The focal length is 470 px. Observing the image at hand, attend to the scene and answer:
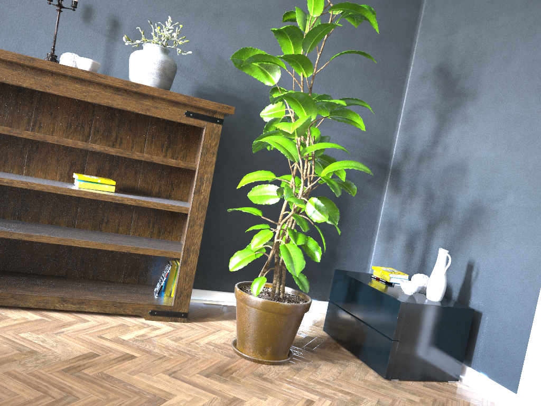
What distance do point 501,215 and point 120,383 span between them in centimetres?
195

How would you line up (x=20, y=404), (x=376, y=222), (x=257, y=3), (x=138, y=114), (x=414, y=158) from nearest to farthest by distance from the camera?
(x=20, y=404), (x=138, y=114), (x=257, y=3), (x=414, y=158), (x=376, y=222)

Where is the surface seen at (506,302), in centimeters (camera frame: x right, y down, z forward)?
(115, 45, 229)

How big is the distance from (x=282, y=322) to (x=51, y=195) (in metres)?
1.45

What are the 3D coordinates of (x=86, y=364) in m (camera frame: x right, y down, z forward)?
(-0.71, 0.59, 1.81)

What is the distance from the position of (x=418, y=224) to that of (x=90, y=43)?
221 centimetres

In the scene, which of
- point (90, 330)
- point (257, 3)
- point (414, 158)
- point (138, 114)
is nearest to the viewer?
point (90, 330)

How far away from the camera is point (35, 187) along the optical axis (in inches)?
86.8

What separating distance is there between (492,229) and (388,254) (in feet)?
2.89

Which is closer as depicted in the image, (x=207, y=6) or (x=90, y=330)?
(x=90, y=330)

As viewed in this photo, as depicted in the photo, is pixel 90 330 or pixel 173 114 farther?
pixel 173 114

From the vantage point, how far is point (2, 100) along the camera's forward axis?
2.42 metres

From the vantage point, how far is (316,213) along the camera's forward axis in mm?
2111

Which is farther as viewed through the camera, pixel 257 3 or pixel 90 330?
pixel 257 3

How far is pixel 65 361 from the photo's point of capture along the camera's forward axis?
1797mm

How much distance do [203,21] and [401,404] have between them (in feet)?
7.54

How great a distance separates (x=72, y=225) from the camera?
2607 mm

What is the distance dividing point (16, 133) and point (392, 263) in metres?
2.34

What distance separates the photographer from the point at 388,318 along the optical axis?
2.27 m

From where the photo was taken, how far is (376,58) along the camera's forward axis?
3197 mm

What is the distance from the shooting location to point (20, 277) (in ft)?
8.04

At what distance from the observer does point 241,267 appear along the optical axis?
2096 millimetres

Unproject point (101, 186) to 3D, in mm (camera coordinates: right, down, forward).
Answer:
(-883, -123, 2442)
